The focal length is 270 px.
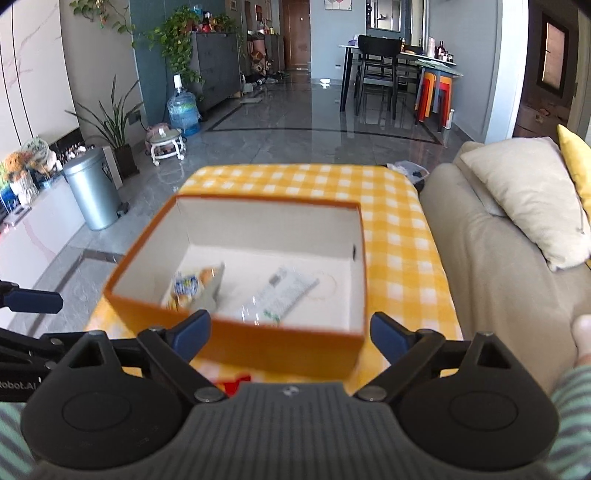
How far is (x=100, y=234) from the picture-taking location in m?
1.186

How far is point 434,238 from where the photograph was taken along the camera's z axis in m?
0.718

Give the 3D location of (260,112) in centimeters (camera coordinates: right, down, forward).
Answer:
(-31.3, -139.1, 257.6)

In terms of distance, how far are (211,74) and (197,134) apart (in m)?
0.828

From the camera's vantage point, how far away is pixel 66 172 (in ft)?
3.216

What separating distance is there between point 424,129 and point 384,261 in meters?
2.398

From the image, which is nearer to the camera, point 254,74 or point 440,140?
point 440,140

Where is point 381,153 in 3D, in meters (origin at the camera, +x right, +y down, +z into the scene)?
(0.627, -0.669, 1.783)

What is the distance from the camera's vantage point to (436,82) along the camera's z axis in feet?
6.218

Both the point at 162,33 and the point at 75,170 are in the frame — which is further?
the point at 162,33

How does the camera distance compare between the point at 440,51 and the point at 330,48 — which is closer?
the point at 440,51

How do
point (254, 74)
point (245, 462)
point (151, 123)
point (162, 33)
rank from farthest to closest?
point (254, 74) → point (151, 123) → point (162, 33) → point (245, 462)

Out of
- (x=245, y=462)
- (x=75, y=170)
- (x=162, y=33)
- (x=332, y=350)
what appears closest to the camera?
(x=245, y=462)

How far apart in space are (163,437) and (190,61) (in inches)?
112.48

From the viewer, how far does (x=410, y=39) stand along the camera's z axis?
3.171 metres

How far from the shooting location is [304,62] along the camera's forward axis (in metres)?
4.614

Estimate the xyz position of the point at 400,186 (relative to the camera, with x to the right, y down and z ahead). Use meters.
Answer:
(0.261, -0.152, 0.619)

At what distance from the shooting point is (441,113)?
6.985 ft

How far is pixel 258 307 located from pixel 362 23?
4.684 metres

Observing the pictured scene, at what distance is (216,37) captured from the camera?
7.422ft

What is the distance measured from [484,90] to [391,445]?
8.285 ft

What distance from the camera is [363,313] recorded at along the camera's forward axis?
25.1 cm

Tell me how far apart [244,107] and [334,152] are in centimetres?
161.2
